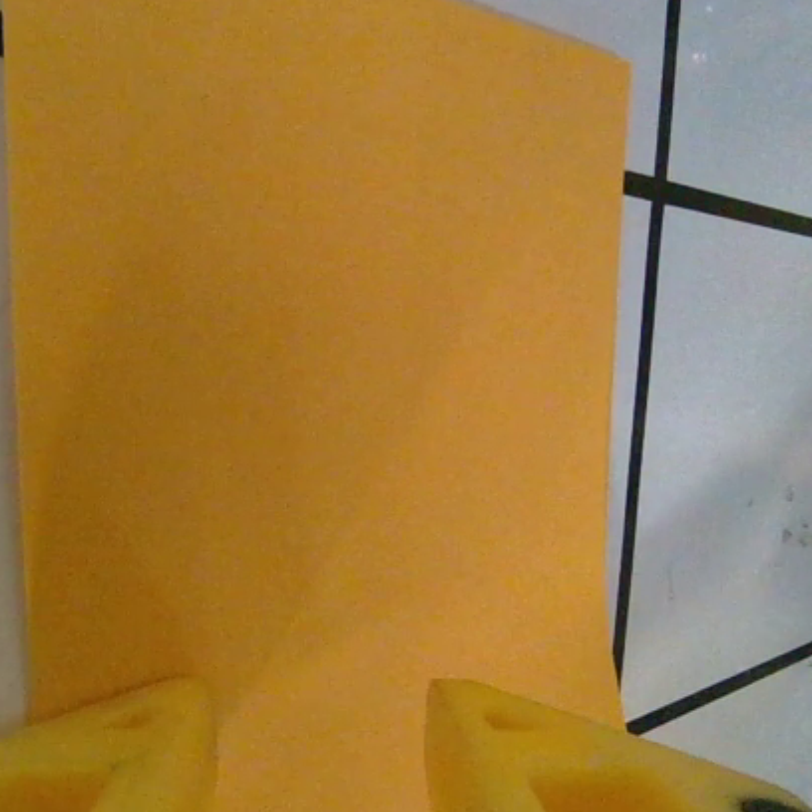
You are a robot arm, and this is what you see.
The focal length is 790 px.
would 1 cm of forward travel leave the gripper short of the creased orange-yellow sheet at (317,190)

Yes.

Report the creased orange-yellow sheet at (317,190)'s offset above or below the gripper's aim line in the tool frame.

Up by 5.6 cm.

